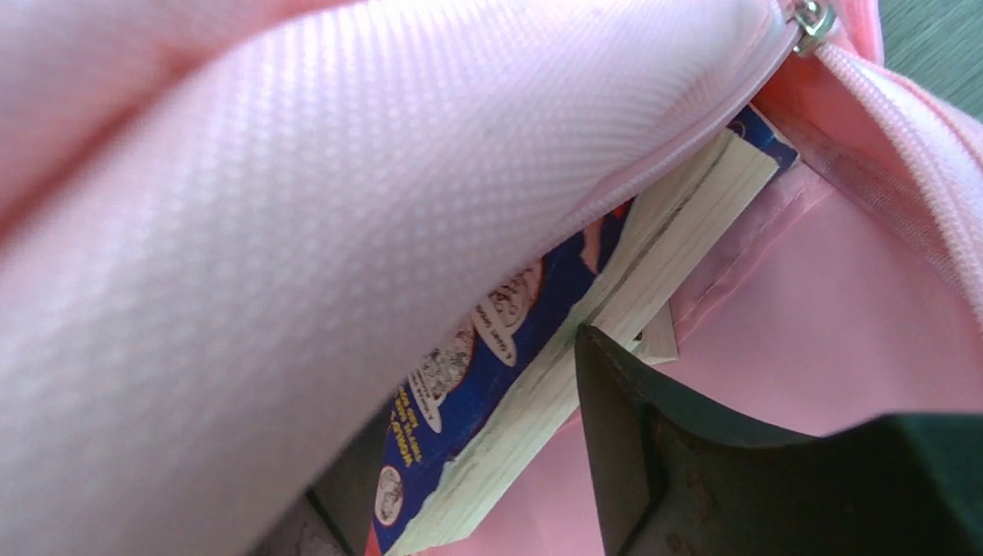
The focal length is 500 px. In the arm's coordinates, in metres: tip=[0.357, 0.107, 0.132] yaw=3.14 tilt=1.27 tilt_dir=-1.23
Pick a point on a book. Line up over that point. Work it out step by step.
Book: pixel (486, 399)
Going straight down, the gripper lands at: (484, 336)
Offset right in the picture ≈ 0.010 m
Offset up in the picture ≈ -0.018 m
Picture right, in the arm's axes = (cos(yaw), sin(yaw)) = (cos(3.14), sin(3.14)) = (-1.000, 0.002)
Picture up, in the arm's axes = (-sin(yaw), cos(yaw)) = (-0.002, -1.000)
Move = offset right * picture right + offset up * picture up = 0.010 * (-1.000, 0.002) + (-0.018) * (-0.002, -1.000) = (-0.010, 0.018) m
New position = tip + move = (0.357, 0.107) + (-0.010, 0.018) = (0.347, 0.125) m
Distance to move = sqrt((-0.010)^2 + 0.018^2) = 0.021 m
Already lined up (within 0.02 m)? 0.021 >= 0.02, so no
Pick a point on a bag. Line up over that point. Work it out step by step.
Bag: pixel (284, 184)
Going straight down, the gripper lands at: (484, 336)
Offset right in the picture ≈ 0.051 m, after correcting for the viewing angle (in raw pixels, the point is left of the landing spot)
Offset up in the picture ≈ 0.008 m
Picture right, in the arm's axes = (cos(yaw), sin(yaw)) = (cos(3.14), sin(3.14)) = (-1.000, 0.002)
Picture up, in the arm's axes = (-sin(yaw), cos(yaw)) = (-0.002, -1.000)
Move = offset right * picture right + offset up * picture up = 0.051 * (-1.000, 0.002) + 0.008 * (-0.002, -1.000) = (-0.051, -0.008) m
New position = tip + move = (0.357, 0.107) + (-0.051, -0.008) = (0.306, 0.099) m
Distance to move = sqrt((-0.051)^2 + (-0.008)^2) = 0.052 m
Already lined up (within 0.02 m)? 0.052 >= 0.02, so no
